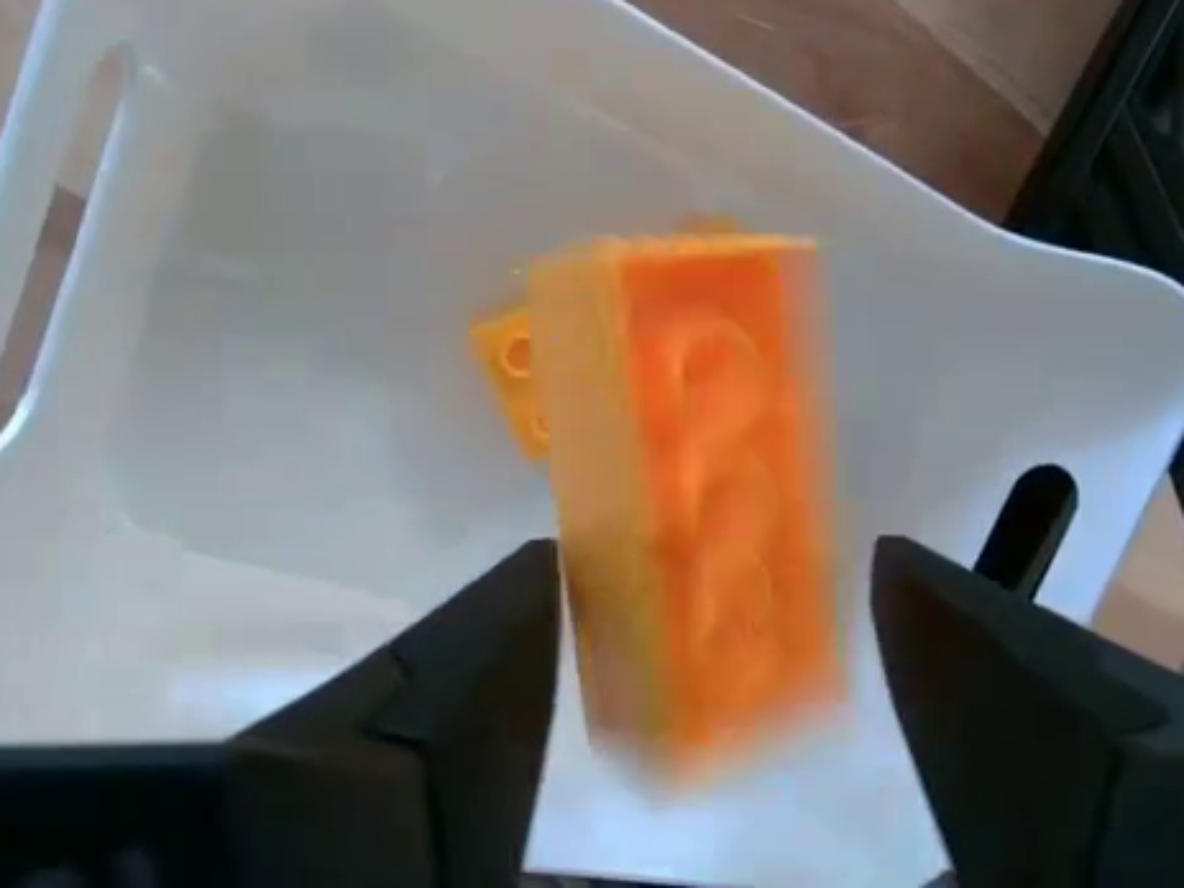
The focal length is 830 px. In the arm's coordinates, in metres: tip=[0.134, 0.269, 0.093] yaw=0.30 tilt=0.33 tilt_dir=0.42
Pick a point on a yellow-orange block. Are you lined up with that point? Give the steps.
Yellow-orange block: pixel (497, 336)
Spot straight below the gripper: (557, 378)
Gap right in the picture ≈ -0.015 m
Gap up in the picture ≈ 0.013 m
Picture right, in the arm's axes = (cos(yaw), sin(yaw)) = (cos(0.30), sin(0.30)) = (0.955, 0.296)
Picture up, in the arm's axes = (-sin(yaw), cos(yaw)) = (-0.296, 0.955)
Move = gap right × picture right + gap up × picture up = -0.015 × (0.955, 0.296) + 0.013 × (-0.296, 0.955) = (-0.018, 0.008) m
Goal = tip + move = (0.134, 0.269) + (-0.018, 0.008) = (0.116, 0.277) m
Distance to move = √((-0.018)² + 0.008²) = 0.01970 m
Lined up (within 0.02 m)? 0.01970 < 0.02, so yes
